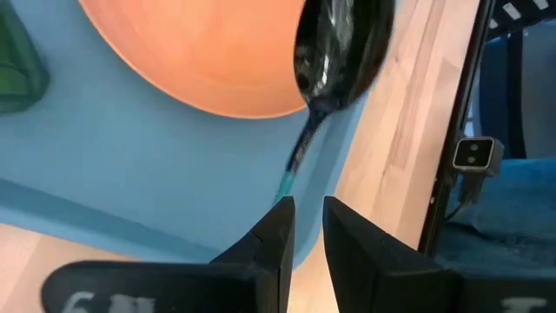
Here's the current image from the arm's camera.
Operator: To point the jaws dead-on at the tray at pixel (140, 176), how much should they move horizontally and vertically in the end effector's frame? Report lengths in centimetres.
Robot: It's 12.2 cm to the left and 3.4 cm down.
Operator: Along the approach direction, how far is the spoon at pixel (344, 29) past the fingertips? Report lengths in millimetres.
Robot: 28 mm.
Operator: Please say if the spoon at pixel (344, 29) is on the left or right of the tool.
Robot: For the spoon at pixel (344, 29), it's right.
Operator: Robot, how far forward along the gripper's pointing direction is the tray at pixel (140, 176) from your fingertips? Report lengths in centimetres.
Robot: About 10.7 cm along the axis.
